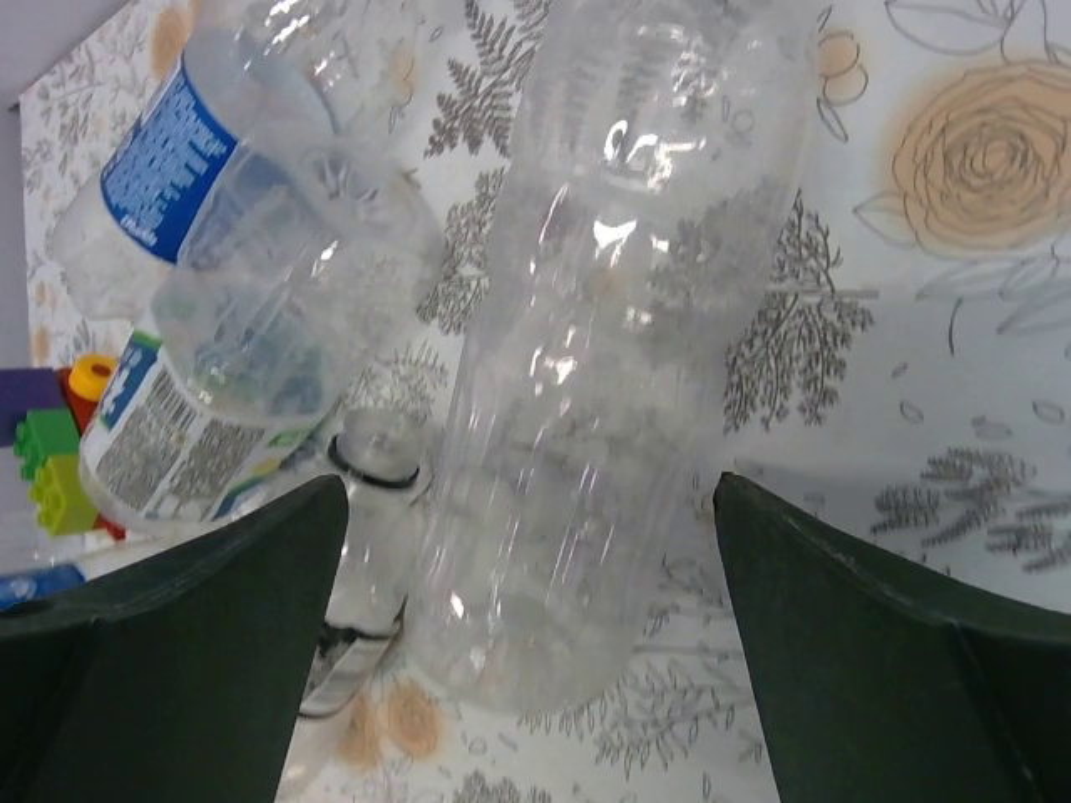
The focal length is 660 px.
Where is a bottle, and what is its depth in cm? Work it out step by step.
Position in the image: (310, 250)
Edge pixels: (158, 531), (367, 154)
Span in pixels = √((367 − 158)² + (531 − 154)²) = 431 px
Actual span ≈ 16.6 cm
Distance = focal length × actual span ÷ span in pixels = 660 × 16.6 ÷ 431 = 25.4 cm
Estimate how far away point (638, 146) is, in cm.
18.5
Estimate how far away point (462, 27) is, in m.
0.224
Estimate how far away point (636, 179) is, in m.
0.186
